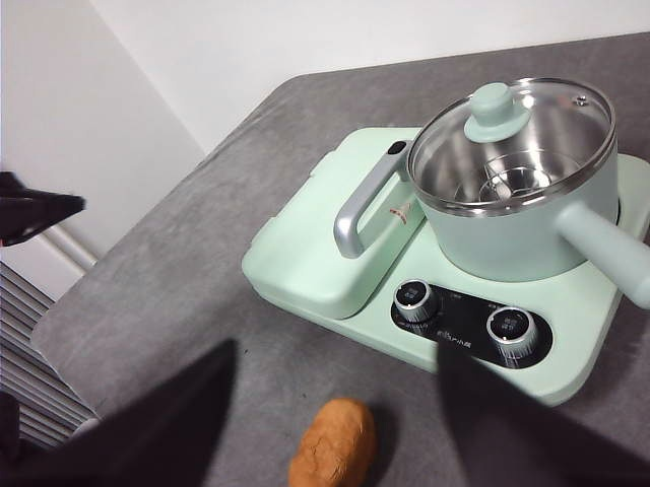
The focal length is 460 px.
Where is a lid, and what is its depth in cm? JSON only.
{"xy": [515, 144], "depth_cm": 37.3}
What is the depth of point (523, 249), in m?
0.342
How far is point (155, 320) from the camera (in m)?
0.668
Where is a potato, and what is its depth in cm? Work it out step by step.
Pixel: (337, 448)
Edges: (301, 442), (375, 442)
Size in pixels = 375 - 301 = 74 px
Actual size ~ 6.0 cm
Distance from the camera = focal length * actual size / size in pixels = 460 * 6.0 / 74 = 37.3 cm
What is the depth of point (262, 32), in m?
1.059
